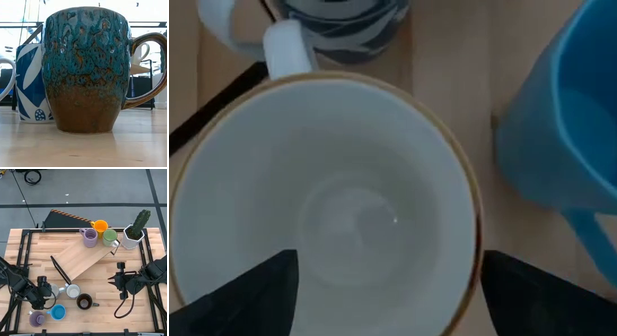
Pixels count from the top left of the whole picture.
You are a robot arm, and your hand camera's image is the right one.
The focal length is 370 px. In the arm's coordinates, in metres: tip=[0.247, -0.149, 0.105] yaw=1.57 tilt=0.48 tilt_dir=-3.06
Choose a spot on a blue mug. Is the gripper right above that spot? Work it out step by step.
Blue mug: at (615, 113)
Where the gripper would land: (388, 263)
Gap right in the image ≈ 0.128 m
Gap up in the image ≈ 0.083 m
Image right, in the arm's axes = (cos(yaw), sin(yaw)) = (cos(1.57), sin(1.57)) = (0.001, 1.000)
Image up, in the arm's axes = (-sin(yaw), cos(yaw)) = (-1.000, 0.001)
Move = gap right * image right + gap up * image up = 0.128 * (0.001, 1.000) + 0.083 * (-1.000, 0.001) = (-0.083, 0.128) m
New position = tip + move = (0.247, -0.149) + (-0.083, 0.128) = (0.164, -0.021) m
Distance to move = sqrt((-0.083)^2 + 0.128^2) = 0.153 m
Lined up (within 0.02 m)? 0.153 >= 0.02, so no
